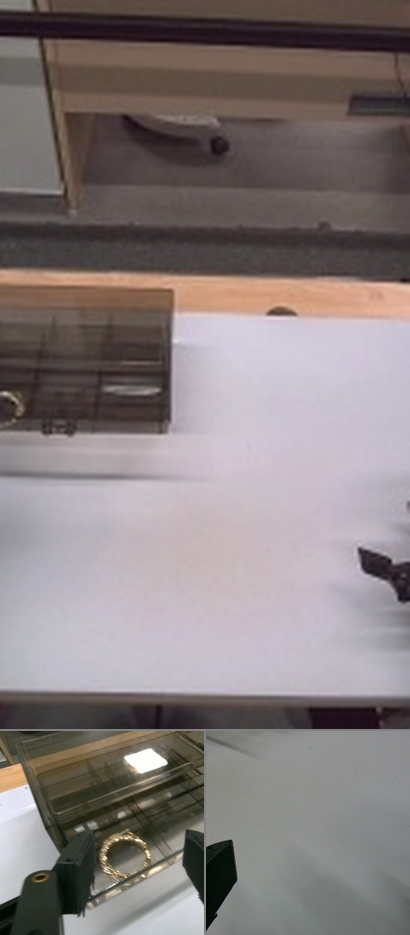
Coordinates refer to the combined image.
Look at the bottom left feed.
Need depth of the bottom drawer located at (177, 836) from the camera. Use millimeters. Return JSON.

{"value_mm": 250}

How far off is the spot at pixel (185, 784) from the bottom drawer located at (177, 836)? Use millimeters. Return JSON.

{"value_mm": 81}

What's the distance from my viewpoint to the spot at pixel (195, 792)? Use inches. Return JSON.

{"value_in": 8.5}

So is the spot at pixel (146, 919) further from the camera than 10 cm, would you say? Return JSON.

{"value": true}

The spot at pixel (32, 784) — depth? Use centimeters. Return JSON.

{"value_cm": 17.6}

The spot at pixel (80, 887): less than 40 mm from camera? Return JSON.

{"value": false}

